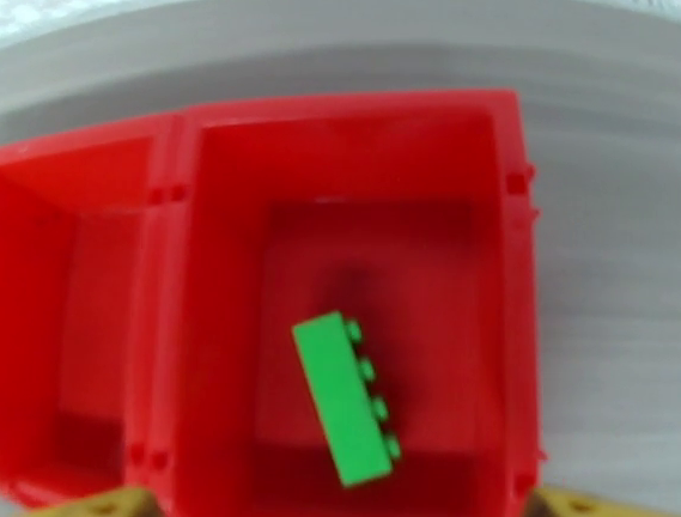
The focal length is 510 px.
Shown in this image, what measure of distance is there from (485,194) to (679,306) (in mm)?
117

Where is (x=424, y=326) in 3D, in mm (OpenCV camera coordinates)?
(36, 29, 215)

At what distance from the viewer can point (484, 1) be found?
25.2 centimetres

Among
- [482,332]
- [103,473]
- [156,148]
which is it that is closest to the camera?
[156,148]

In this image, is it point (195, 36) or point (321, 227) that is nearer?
point (321, 227)

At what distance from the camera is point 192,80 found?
274mm

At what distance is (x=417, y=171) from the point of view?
19.6cm

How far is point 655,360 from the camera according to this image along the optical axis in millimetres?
191

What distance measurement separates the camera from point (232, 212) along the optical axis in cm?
19.7

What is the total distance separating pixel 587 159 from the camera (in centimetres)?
22.0

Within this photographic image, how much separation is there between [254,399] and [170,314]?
79 mm

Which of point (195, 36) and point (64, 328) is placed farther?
point (195, 36)

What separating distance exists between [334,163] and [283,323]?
0.077 m

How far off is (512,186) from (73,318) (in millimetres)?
231

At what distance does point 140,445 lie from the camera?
5.72 inches

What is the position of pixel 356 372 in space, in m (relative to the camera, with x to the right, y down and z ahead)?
(0.006, 0.042, 0.184)

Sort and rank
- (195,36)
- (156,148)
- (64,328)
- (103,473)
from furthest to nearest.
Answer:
(195,36) > (64,328) > (103,473) > (156,148)

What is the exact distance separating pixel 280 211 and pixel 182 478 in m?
0.134

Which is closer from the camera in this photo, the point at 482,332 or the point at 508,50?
the point at 482,332

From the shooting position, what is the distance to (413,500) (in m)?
0.198

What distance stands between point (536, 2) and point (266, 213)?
19.6 centimetres

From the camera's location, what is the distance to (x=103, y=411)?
232 millimetres

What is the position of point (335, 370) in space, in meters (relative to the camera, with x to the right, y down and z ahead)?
(-0.002, 0.042, 0.185)
